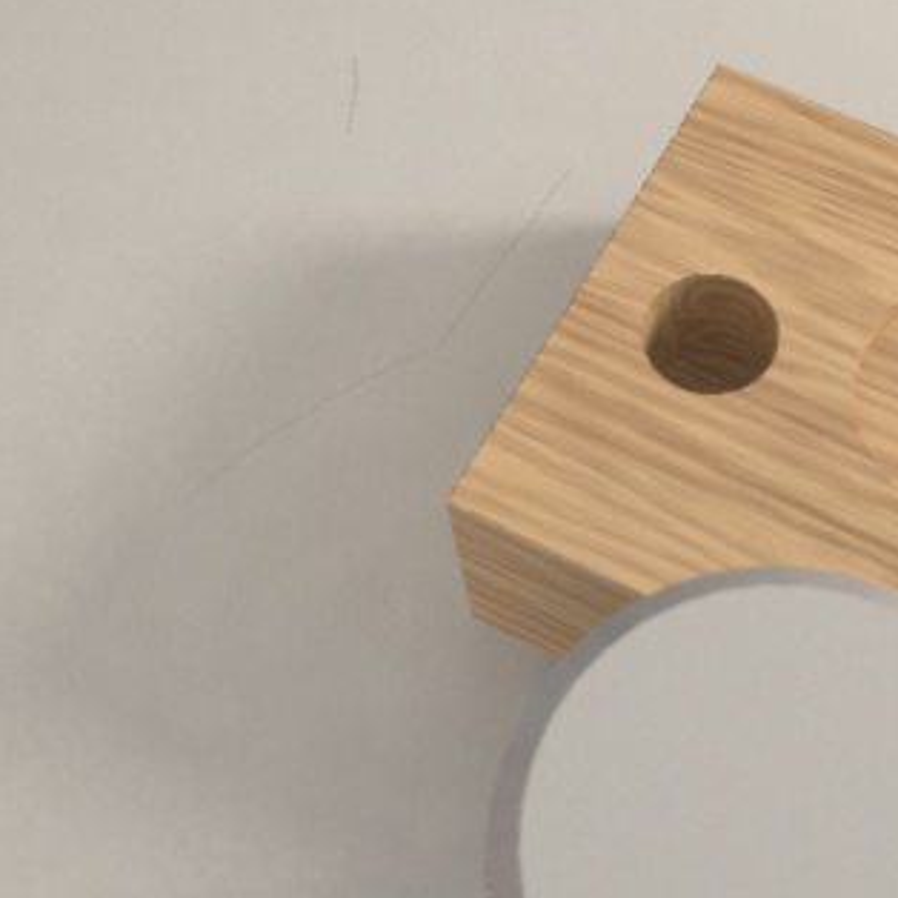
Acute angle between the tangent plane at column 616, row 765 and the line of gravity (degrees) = 90
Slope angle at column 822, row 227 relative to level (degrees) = 0
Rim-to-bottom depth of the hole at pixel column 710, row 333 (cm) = 2.9
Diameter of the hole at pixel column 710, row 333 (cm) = 2.3
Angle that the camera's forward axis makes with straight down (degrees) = 26
